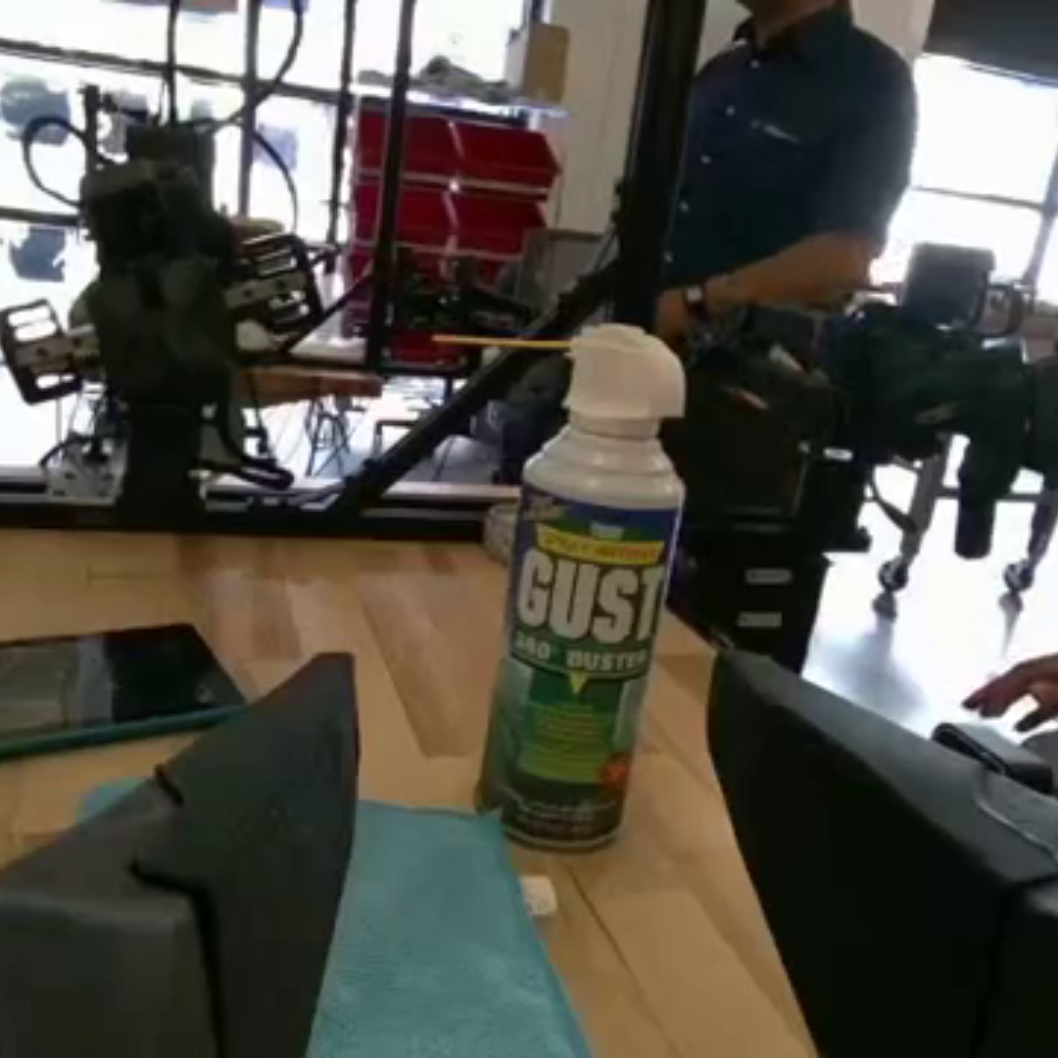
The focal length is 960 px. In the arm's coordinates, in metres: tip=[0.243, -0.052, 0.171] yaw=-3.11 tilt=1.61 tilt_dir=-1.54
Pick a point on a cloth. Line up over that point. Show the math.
Cloth: at (439, 941)
Going straight down, the gripper lands: below the picture
Offset right in the picture ≈ 0.004 m
Offset up in the picture ≈ 0.175 m
Picture right, in the arm's axes = (cos(yaw), sin(yaw)) = (cos(-3.11), sin(-3.11)) = (-1.000, -0.032)
Picture up, in the arm's axes = (-sin(yaw), cos(yaw)) = (0.032, -1.000)
Move = offset right × picture right + offset up × picture up = 0.004 × (-1.000, -0.032) + 0.175 × (0.032, -1.000) = (0.002, -0.175) m
Goal = tip + move = (0.243, -0.052) + (0.002, -0.175) = (0.245, -0.227) m
Length of the move = √(0.002² + (-0.175)²) = 0.175 m
Lined up before the move (within 0.02 m)? 0.175 ≥ 0.02, so no
